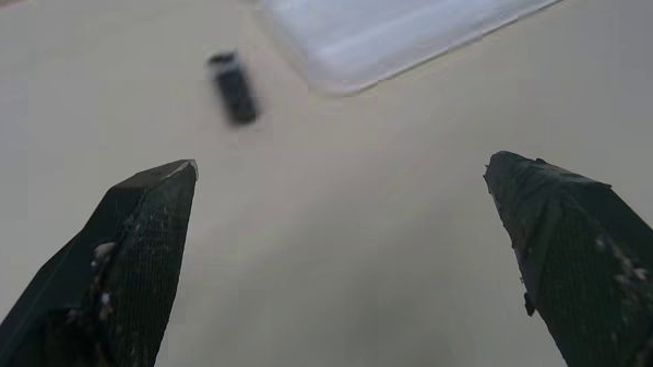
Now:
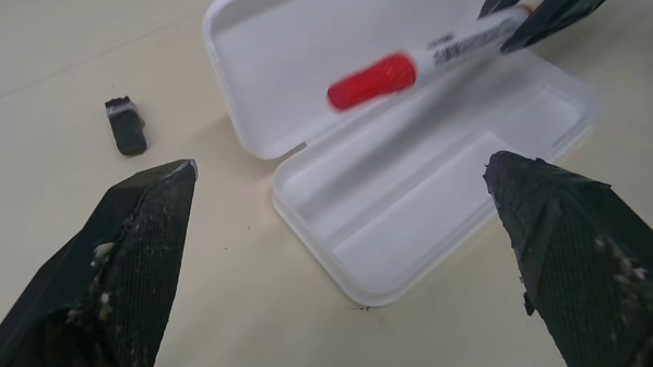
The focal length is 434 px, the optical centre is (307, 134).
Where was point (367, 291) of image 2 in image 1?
hidden
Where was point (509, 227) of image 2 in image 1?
on the gripper
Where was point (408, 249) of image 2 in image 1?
hidden
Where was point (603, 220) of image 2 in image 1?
on the gripper
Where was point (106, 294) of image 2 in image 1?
on the gripper
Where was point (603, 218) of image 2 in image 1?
on the gripper
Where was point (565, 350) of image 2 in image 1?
on the gripper
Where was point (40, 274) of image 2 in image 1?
on the gripper
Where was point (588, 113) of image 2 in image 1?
out of view
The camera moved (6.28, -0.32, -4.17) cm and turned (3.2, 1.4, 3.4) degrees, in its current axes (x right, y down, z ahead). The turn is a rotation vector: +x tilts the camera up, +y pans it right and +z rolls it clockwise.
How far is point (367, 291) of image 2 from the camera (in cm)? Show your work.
Match in image 1: hidden, so can't triangulate
Depth ≈ 20.0 cm
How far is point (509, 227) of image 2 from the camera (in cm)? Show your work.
Match in image 1: it moves with the camera, so can't triangulate
Depth ≈ 9.3 cm
